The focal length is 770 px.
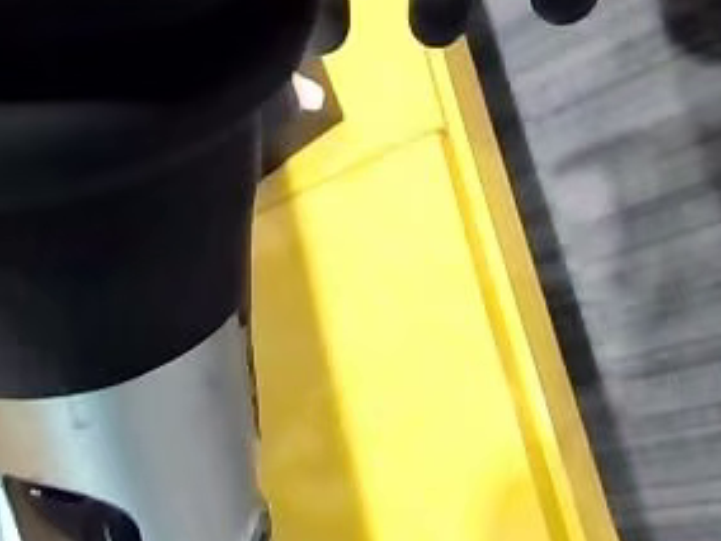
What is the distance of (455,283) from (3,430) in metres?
0.417

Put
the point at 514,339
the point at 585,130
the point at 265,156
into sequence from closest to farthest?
the point at 514,339 < the point at 265,156 < the point at 585,130

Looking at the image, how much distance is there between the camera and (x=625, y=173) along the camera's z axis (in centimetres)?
64.0

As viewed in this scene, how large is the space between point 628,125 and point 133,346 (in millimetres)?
635

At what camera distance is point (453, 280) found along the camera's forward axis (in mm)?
475

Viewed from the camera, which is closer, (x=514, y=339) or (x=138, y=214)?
(x=138, y=214)

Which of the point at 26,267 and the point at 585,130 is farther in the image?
the point at 585,130

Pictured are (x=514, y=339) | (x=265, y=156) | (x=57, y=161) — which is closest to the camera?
(x=57, y=161)

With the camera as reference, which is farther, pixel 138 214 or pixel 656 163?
pixel 656 163

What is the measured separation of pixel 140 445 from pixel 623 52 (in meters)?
0.648

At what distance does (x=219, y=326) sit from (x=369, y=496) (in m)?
0.458

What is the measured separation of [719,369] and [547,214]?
0.587 ft

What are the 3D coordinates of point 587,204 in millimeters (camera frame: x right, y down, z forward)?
(190, -57, 657)

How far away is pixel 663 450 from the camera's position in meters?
0.627

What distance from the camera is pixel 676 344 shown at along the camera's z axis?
619 millimetres

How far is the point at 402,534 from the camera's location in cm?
49.5

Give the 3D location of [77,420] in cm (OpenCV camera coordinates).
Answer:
(-2.4, 1.2, 6.5)

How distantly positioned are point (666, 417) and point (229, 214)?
624 millimetres

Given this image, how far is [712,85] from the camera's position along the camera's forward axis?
601 mm

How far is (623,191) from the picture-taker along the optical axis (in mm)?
641

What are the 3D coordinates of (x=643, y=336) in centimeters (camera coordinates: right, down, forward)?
(22.4, 5.1, 63.3)

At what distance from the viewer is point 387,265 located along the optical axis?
0.497 m

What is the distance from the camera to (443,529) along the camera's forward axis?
0.480 metres
